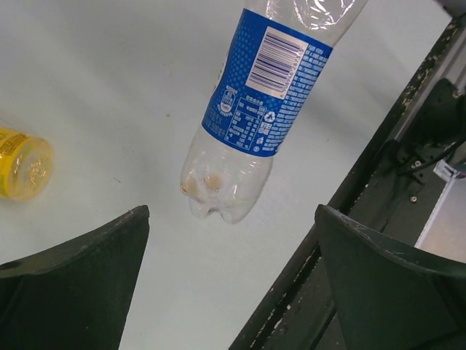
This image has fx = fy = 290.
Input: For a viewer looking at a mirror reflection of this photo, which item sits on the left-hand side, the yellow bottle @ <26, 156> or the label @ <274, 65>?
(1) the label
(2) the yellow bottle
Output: (1) the label
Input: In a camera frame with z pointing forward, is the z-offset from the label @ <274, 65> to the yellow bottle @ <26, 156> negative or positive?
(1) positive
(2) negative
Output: (1) positive
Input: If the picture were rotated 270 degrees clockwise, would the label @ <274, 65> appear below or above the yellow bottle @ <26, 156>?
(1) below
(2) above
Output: (2) above
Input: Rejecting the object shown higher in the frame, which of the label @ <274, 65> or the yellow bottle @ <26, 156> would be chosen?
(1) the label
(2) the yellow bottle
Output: (2) the yellow bottle
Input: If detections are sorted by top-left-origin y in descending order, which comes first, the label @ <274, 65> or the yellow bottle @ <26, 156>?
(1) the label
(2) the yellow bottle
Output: (2) the yellow bottle
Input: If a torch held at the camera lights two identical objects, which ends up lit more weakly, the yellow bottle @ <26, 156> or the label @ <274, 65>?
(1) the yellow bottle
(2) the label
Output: (1) the yellow bottle
